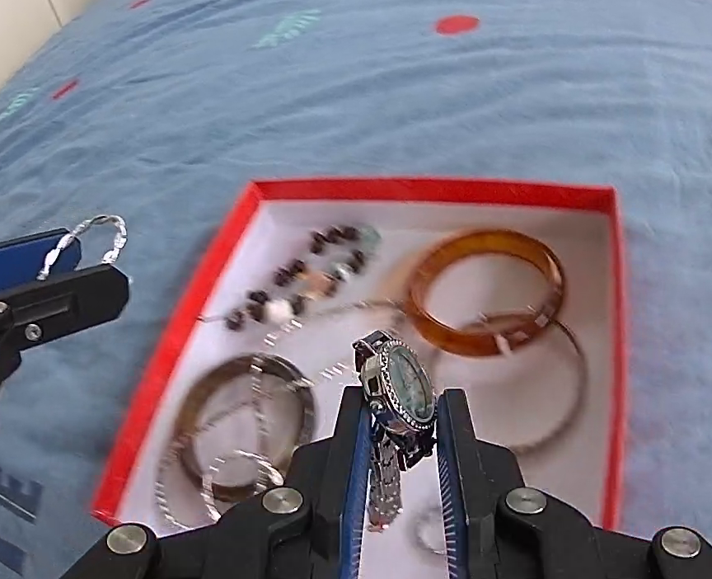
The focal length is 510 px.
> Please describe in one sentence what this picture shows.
A black gripper holds a silver wristwatch above a red-rimmed box with a white interior containing bangles and other jewellery, while another gripper at the left holds a twisted silver loop.
> From this vantage point, how far off is the silver wristwatch seen at (403, 387) (metres)?
about 0.122 metres
> Estimate how far from the lens pixel (709, 231) is. (in metres)
about 0.224 metres
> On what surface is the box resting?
A blue patterned fabric.
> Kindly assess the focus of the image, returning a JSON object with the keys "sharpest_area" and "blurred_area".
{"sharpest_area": "the foreground gripper and the item it holds", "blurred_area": "the contents of the box"}
> which of pixel (692, 475) and pixel (14, 200) does the camera see from farther away
pixel (14, 200)
> what's the gap in depth from pixel (506, 362) to pixel (593, 83)
(in metres)
about 0.107 metres
